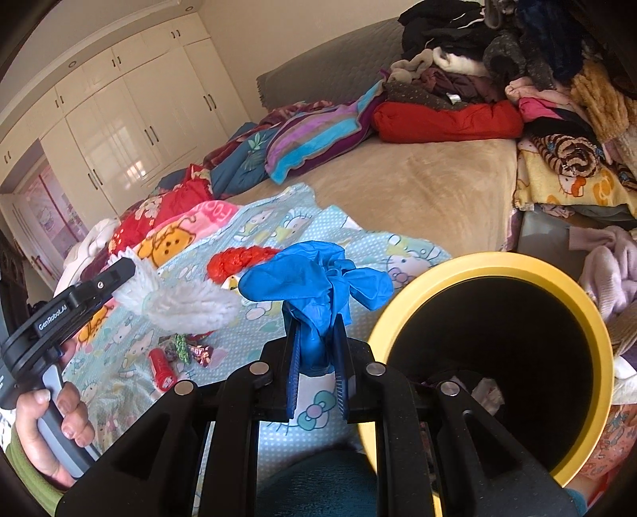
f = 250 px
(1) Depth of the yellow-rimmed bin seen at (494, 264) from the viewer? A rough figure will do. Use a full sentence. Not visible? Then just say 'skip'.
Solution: The z-distance from the camera to the yellow-rimmed bin seen at (494, 264) is 22 cm.
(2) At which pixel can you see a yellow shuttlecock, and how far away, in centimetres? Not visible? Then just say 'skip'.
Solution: skip
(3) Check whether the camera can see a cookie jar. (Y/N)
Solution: N.
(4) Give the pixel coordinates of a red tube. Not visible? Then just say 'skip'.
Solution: (162, 364)
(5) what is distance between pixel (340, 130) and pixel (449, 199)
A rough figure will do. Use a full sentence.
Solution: Pixel (340, 130) and pixel (449, 199) are 51 cm apart.
